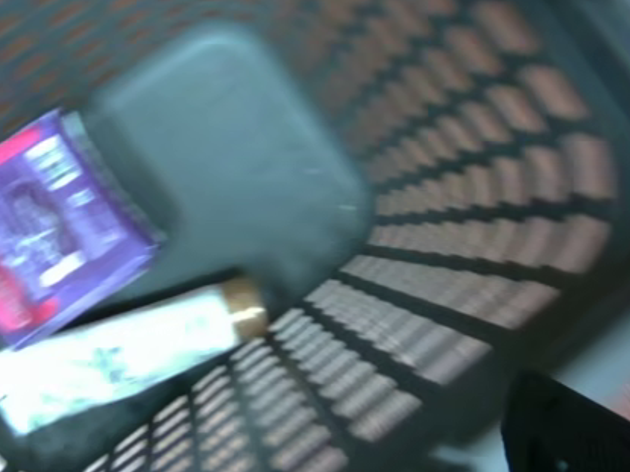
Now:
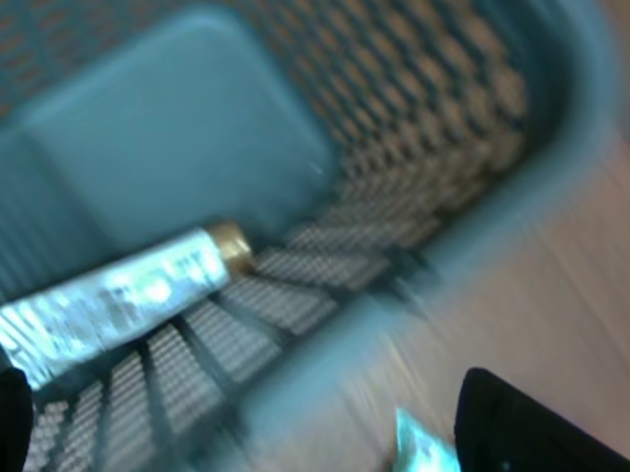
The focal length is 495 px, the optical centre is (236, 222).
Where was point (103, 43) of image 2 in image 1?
[99, 75]
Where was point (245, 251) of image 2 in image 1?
[260, 313]
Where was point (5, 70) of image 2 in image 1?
out of view
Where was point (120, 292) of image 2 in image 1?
[118, 351]
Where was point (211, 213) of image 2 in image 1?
[228, 262]
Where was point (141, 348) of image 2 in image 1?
[150, 419]
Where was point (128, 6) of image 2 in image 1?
[120, 36]
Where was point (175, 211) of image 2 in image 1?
[185, 257]
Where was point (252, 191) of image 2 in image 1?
[272, 234]
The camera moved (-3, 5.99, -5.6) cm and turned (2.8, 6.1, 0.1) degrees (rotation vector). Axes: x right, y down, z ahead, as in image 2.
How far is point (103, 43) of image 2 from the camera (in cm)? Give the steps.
Same point in image 1: (99, 75)
Lens distortion: small
Corrected for the turn = (99, 75) rotated by (-2.8, -6.1, -0.1) degrees = (42, 97)
Parallax in x = 42 - 103 = -61 px
Pixels from centre = 42 - 236 = -194 px
Depth = (focal length * move right - pixels from centre * move ahead) / parallax = (495 * (-3) - (-194) * (-5.6)) / (-61) = (-1485 - 1086.4) / (-61) = -2571.4 / (-61) = 42.2 cm
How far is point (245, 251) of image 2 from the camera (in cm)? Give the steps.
Same point in image 1: (260, 313)
Lens distortion: small
Corrected for the turn = (260, 313) rotated by (-2.8, -6.1, -0.1) degrees = (207, 338)
Parallax in y = 338 - 251 = 87 px
Pixels from centre = 338 - 222 = 116 px
Depth = (focal length * move down - pixels from centre * move ahead) / parallax = (495 * 5.99 - 116 * (-5.6)) / 87 = (2965.05 - (-649.6)) / 87 = 3614.65 / 87 = 41.5 cm
